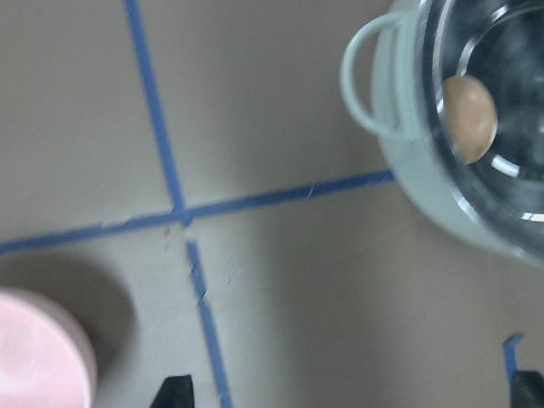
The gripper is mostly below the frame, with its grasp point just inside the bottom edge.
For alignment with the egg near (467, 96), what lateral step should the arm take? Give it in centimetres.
right: 10.3 centimetres

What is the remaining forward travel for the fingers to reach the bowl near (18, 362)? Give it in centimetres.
~25.0 centimetres

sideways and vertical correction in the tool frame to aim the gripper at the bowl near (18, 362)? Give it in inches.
left: 9.6 inches; down: 3.9 inches

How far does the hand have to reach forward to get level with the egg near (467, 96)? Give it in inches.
~9.1 inches

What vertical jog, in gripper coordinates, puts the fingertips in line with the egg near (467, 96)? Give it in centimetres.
up: 10.8 centimetres

